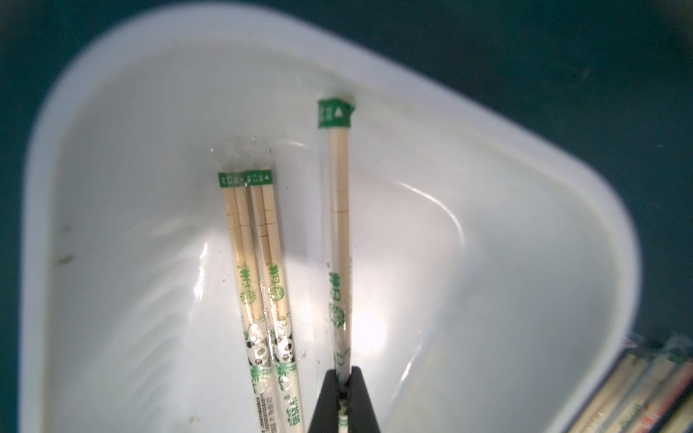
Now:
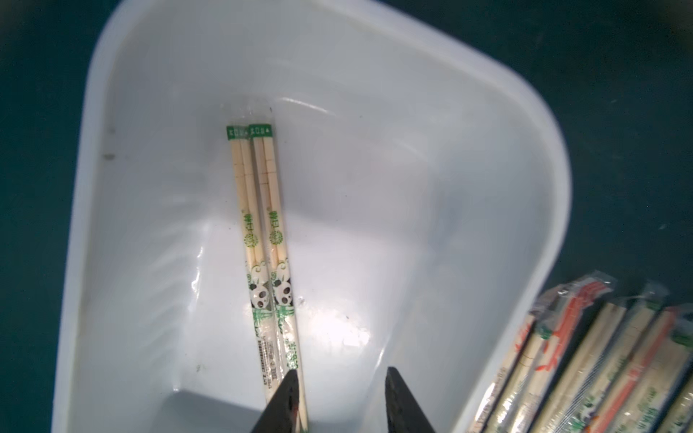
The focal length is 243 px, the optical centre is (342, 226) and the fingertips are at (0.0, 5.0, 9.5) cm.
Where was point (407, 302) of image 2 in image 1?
[421, 353]
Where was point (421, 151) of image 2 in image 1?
[441, 201]
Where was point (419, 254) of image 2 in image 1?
[435, 305]
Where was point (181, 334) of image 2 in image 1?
[171, 388]
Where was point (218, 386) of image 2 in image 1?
out of view
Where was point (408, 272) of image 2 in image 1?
[422, 323]
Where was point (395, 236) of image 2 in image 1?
[407, 283]
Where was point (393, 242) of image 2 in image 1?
[405, 289]
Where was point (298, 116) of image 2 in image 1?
[303, 158]
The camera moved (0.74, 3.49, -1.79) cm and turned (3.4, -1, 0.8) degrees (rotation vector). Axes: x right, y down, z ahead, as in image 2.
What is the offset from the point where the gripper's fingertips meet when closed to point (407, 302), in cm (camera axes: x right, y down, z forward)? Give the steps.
Match in image 1: (421, 353)
Lens distortion: small
Without the rotation = (421, 353) rotated by (-3.4, 1, -0.8) degrees = (430, 372)
Disparity in y = 372 − 302 = 70 px
Pixels from centre = 372 − 226 = 146 px
Depth = (focal length × move down − pixels from centre × move ahead) / disparity = (243 × 3.49 − 146 × (-1.79)) / 70 = (848.07 − (-261.34)) / 70 = 1109.41 / 70 = 15.8 cm
Right of the camera ≈ 4.3 cm
Down from the camera ≈ 4.6 cm
Offset = (right, down, depth) − fingertips = (4.3, 4.6, 15.8) − (0.0, 5.0, 9.5) = (4.3, -0.4, 6.3) cm
Is that point where the fingertips would close? no
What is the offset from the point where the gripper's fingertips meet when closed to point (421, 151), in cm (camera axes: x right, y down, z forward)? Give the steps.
Match in image 1: (441, 201)
Lens distortion: small
Without the rotation = (441, 201) rotated by (-3.4, 1, -0.8) degrees = (445, 214)
Disparity in y = 214 − 151 = 63 px
Pixels from centre = 214 − 226 = -12 px
Depth = (focal length × move down − pixels from centre × move ahead) / disparity = (243 × 3.49 − (-12) × (-1.79)) / 63 = (848.07 − 21.48) / 63 = 826.59 / 63 = 13.1 cm
Right of the camera ≈ 4.2 cm
Down from the camera ≈ -3.8 cm
Offset = (right, down, depth) − fingertips = (4.2, -3.8, 13.1) − (0.0, 5.0, 9.5) = (4.2, -8.8, 3.6) cm
Is that point where the fingertips would close? no
